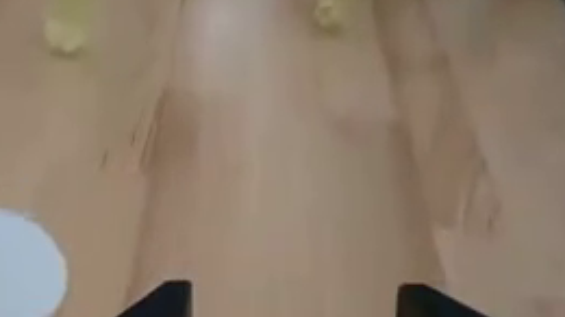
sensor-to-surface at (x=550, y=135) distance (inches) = 17.5
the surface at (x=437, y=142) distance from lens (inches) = 15.6
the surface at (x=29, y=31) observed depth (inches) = 13.6
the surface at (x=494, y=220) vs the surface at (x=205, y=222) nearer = surface at (x=205, y=222)
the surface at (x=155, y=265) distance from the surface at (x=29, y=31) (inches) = 6.1
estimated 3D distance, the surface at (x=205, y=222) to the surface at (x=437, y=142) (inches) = 6.5
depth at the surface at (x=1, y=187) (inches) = 10.3
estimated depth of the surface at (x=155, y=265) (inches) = 10.3
